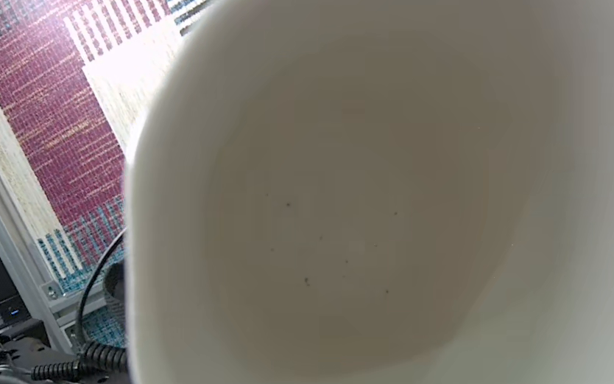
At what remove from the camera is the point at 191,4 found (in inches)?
25.86

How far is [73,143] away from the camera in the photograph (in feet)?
2.334

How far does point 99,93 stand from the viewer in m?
0.696

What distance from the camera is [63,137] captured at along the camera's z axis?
2.341 ft

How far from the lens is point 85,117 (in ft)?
2.310

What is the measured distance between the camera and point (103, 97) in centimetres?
69.5

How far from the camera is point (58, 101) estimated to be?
0.709 metres
